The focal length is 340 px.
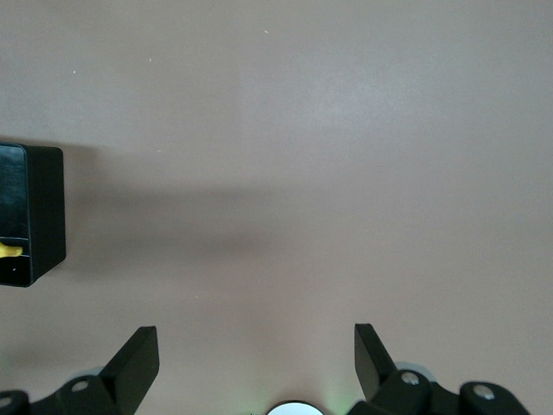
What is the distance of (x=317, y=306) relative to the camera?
0.654 meters

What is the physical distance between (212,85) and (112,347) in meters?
0.566

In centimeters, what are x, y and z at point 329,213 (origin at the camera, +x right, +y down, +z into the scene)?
(9.4, 0.9, 61.7)

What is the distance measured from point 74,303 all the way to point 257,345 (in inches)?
15.08

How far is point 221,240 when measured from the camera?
63.7cm

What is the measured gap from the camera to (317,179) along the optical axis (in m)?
0.606

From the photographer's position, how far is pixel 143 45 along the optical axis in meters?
0.575

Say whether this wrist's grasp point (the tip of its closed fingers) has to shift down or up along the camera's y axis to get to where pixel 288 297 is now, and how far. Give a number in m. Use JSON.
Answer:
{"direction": "down", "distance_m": 0.114}

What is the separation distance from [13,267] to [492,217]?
34.50 inches

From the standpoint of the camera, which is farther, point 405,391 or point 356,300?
point 356,300

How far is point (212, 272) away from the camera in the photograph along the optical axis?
25.64 inches

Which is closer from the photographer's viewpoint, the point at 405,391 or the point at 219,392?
the point at 405,391

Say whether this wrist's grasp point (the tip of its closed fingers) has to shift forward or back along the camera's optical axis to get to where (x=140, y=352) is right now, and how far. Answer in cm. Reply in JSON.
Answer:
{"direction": "back", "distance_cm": 3.3}

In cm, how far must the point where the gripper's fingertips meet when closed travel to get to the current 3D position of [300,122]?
47.6

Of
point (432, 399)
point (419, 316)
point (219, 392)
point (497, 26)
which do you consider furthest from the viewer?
point (219, 392)

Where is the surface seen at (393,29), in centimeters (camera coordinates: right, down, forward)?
(19.0, -29.7, 55.0)

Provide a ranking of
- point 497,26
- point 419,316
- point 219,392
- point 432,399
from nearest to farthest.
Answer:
1. point 432,399
2. point 497,26
3. point 419,316
4. point 219,392

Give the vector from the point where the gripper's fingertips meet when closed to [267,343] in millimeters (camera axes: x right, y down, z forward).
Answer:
(-12, 213, 511)

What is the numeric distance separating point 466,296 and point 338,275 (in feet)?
0.816

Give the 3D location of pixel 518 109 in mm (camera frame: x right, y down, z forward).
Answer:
(410, -170, 565)

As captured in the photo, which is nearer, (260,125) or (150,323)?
(260,125)

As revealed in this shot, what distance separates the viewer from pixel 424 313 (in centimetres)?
64.6

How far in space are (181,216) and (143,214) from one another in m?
0.076

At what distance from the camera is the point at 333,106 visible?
57.9 centimetres

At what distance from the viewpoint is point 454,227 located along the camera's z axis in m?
0.610

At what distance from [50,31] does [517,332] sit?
1.025m

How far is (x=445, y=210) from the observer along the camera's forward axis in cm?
60.5
